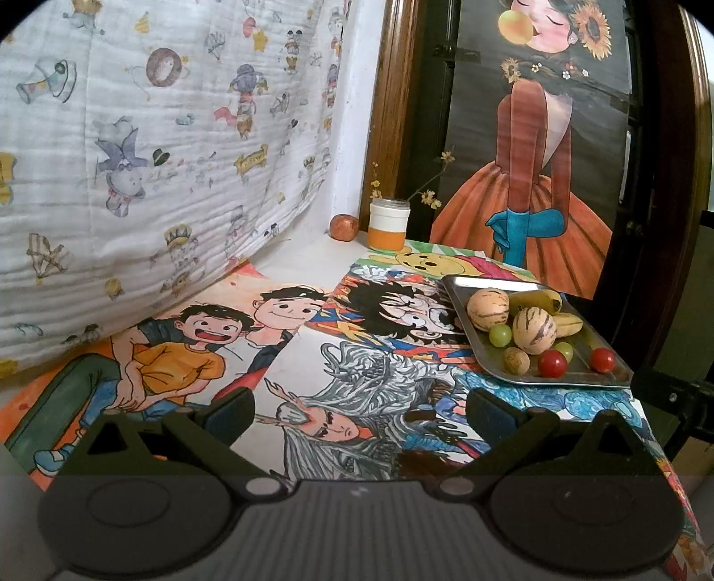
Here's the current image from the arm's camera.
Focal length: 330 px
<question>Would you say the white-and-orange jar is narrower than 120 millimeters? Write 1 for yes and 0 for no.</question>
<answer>1</answer>
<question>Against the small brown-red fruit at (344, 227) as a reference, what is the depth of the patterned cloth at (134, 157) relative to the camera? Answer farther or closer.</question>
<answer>closer</answer>
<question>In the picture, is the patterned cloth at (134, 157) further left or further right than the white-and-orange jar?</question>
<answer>left</answer>
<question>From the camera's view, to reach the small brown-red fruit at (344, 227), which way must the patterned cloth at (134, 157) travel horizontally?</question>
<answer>right</answer>
